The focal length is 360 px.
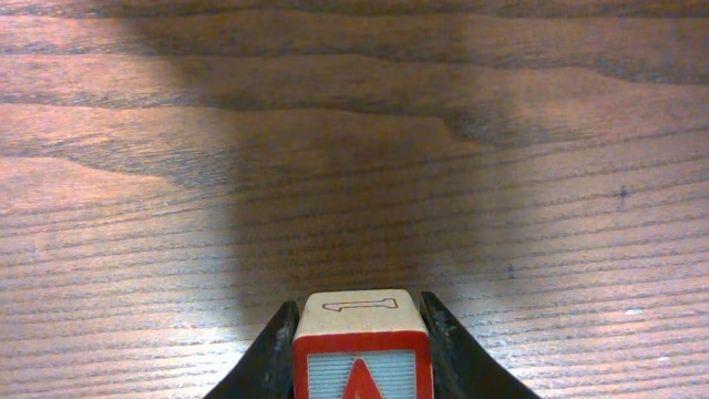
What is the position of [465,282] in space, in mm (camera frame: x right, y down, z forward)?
(34, 25, 105)

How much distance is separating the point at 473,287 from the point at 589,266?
0.04m

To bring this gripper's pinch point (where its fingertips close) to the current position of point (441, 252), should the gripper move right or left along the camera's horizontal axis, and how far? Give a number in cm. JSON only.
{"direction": "right", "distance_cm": 2.6}

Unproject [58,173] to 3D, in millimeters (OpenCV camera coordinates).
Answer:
(-85, -7, 103)

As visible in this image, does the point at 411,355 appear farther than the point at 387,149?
No

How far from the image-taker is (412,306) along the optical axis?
0.293ft

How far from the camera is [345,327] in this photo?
0.08 meters

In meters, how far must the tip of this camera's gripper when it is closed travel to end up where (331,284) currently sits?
0.02

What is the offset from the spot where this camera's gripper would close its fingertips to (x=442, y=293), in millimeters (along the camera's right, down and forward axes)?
(27, -7, 11)

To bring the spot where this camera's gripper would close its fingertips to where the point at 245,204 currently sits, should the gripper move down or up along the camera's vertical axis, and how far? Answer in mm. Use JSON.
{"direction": "up", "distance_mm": 33}

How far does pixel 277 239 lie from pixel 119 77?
6.4cm

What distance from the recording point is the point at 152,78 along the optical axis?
100mm

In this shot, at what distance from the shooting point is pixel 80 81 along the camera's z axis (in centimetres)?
10.0

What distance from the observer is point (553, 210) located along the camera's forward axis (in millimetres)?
103

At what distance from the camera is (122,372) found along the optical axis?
0.11m

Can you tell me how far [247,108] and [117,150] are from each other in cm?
4.0

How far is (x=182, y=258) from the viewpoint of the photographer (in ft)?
0.35

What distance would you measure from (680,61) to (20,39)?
7.20 inches

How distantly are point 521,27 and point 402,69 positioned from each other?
1.35 inches

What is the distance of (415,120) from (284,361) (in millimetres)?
69

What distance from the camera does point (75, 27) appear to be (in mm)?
99

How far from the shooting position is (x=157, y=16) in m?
0.10

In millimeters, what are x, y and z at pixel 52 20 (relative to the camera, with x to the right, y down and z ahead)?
(-83, -49, 99)
